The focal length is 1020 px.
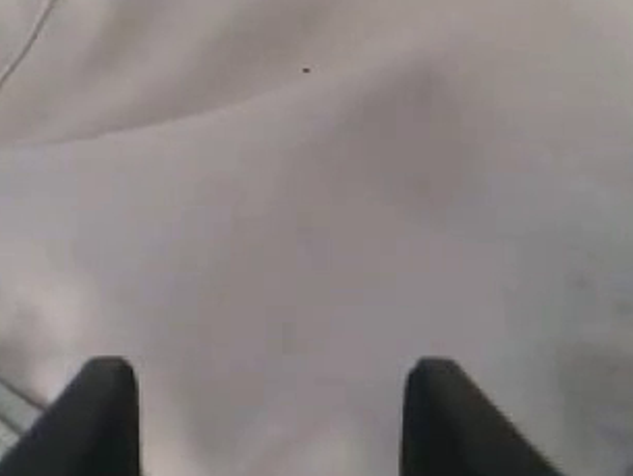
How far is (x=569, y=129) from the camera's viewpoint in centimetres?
29.1

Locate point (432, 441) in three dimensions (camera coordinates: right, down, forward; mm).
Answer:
(11, 20, 104)

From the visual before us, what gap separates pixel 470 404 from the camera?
0.346 ft

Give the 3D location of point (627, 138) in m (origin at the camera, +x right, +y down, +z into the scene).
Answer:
(0.087, -0.028, 0.291)

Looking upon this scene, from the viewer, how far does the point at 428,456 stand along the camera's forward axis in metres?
0.107

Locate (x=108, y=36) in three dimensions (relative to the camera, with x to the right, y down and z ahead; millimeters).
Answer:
(-62, -60, 298)

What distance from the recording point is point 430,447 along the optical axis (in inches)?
4.15

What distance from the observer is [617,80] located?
296 millimetres

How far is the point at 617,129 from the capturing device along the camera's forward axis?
292 millimetres

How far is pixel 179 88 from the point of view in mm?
294

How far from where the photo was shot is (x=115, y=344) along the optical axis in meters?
0.244

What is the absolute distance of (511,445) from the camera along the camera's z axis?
0.322 ft
